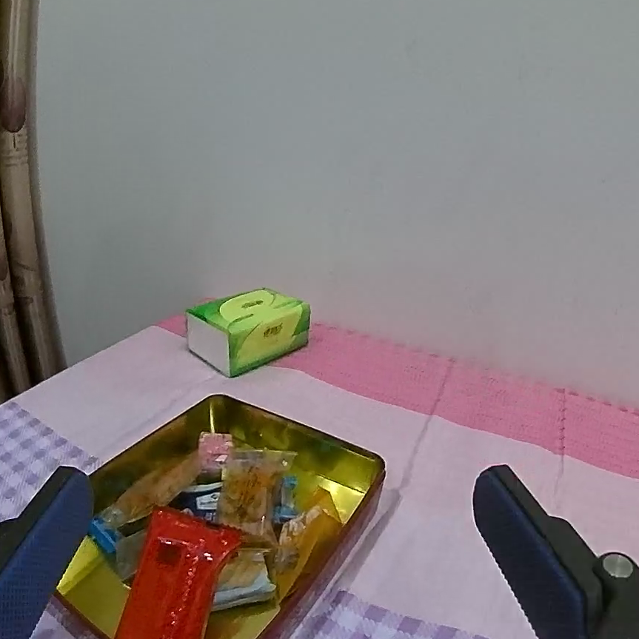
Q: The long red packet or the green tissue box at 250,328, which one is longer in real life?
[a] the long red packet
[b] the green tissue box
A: [b]
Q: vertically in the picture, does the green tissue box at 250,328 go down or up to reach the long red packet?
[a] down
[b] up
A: [a]
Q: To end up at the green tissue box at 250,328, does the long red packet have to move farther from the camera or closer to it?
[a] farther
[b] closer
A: [a]
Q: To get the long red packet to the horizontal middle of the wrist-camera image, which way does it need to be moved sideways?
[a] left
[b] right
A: [b]
